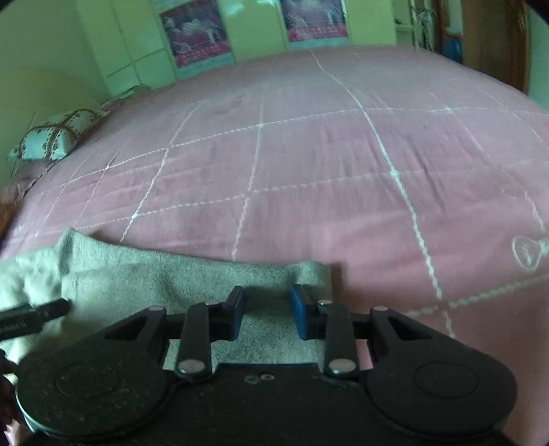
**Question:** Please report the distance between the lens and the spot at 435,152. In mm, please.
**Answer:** 249 millimeters.

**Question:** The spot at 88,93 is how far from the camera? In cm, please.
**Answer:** 119 centimeters.

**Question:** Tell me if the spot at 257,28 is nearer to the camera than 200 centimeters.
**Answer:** Yes.

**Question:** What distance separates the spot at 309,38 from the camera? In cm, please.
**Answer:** 123 centimeters.

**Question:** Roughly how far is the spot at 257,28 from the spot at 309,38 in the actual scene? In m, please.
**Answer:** 0.32 meters.

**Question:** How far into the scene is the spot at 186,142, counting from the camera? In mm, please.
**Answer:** 385 millimeters.

